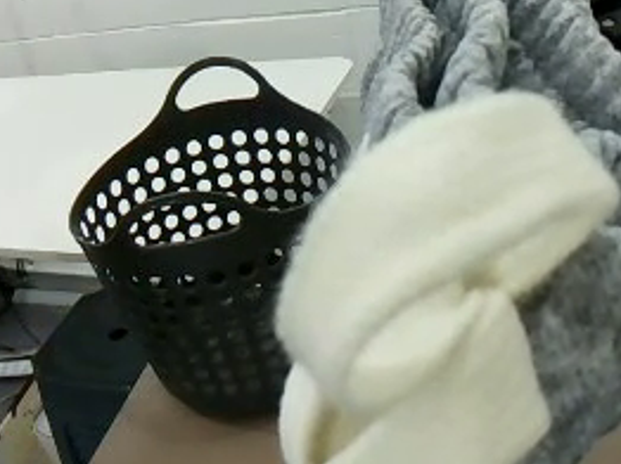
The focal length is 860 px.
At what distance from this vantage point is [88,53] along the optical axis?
194.5cm

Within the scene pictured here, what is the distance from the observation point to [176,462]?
0.70 metres

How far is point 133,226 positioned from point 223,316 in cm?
15.9

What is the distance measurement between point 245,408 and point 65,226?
0.51 metres

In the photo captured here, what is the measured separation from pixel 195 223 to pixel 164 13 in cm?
115.3

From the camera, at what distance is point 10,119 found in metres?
1.51

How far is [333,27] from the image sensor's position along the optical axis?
1.73 metres

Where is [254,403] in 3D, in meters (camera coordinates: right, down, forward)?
(-0.047, 0.147, 0.721)

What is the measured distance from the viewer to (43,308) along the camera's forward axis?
8.315 feet

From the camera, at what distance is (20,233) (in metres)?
1.13

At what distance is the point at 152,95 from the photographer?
148.1cm

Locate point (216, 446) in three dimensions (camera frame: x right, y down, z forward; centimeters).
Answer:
(-7.9, 18.3, 71.2)

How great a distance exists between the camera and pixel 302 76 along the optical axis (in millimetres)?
1382

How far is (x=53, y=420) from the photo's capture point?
132.4 centimetres

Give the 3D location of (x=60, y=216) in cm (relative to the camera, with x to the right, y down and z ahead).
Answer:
(-34.3, -1.6, 114.6)
